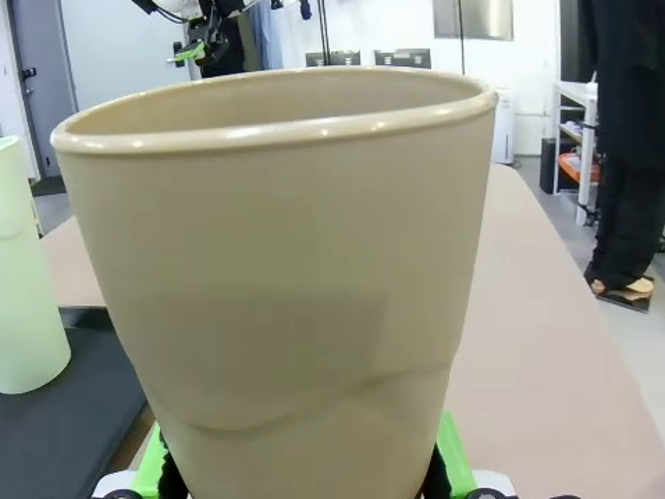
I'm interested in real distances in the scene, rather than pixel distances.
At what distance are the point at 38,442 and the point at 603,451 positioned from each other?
0.304 meters

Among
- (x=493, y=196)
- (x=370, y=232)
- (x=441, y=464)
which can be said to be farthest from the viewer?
(x=493, y=196)

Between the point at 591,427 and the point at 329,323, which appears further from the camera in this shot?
the point at 591,427

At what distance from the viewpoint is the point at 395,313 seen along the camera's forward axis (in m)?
0.073

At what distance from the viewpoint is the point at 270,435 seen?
0.080 metres

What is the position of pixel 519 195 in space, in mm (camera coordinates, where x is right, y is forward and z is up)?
(214, 551, 64)

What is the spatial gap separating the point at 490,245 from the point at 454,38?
352.1 centimetres

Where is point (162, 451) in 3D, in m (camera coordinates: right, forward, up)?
(-0.042, 0.113, -0.050)

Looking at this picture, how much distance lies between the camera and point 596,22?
1.675m

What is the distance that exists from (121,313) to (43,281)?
261 millimetres

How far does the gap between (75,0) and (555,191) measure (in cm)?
390.9

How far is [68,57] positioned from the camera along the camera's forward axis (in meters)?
3.651

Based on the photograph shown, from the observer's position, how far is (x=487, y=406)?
256 millimetres

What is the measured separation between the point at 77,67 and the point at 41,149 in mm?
1078

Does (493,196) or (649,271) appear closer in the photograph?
(493,196)

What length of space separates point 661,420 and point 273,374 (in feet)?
5.378

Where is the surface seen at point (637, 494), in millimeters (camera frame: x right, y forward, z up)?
(147, 188, -111)

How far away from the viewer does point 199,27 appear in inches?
22.51

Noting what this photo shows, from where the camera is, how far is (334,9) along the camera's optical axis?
11.328 feet

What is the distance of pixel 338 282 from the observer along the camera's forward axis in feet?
0.217

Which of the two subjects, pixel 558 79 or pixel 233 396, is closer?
pixel 233 396

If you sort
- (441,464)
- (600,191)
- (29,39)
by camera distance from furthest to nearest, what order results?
(29,39), (600,191), (441,464)

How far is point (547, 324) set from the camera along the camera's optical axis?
32.2 centimetres
